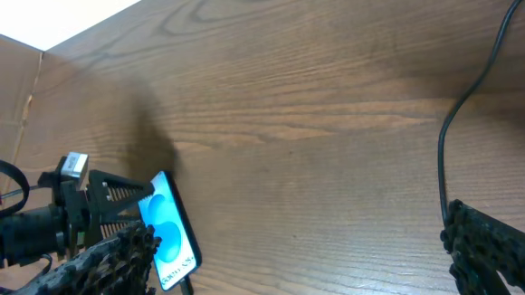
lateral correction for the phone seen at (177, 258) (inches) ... 5.8 to the left
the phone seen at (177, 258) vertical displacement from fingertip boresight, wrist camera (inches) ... 9.7 down
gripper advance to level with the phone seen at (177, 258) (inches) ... 8.4
